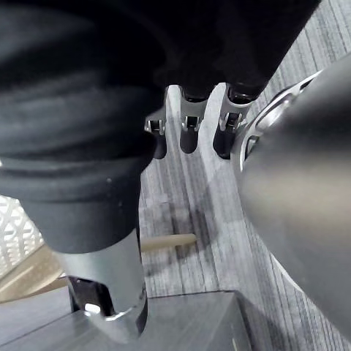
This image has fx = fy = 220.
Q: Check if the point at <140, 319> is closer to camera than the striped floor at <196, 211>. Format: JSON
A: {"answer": true}
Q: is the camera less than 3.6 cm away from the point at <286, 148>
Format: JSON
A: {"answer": false}
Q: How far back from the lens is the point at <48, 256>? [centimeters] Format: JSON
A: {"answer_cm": 23.3}
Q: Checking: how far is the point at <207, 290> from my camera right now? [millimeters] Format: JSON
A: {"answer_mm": 579}
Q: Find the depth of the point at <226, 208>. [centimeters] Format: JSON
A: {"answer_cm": 57.5}
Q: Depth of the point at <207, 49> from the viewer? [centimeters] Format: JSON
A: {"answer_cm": 6.4}
